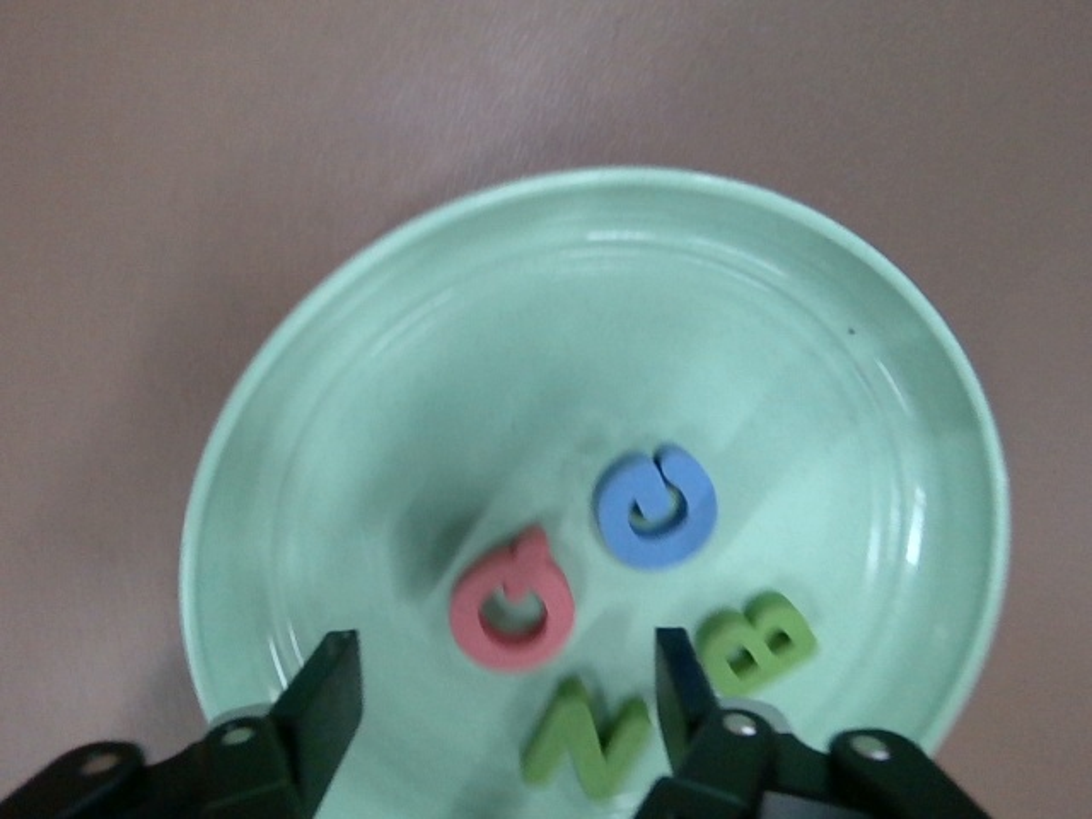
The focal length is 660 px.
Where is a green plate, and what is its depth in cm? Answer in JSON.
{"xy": [551, 325], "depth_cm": 16.3}
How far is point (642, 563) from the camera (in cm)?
17.7
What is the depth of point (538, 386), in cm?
16.7
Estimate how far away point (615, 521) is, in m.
0.172
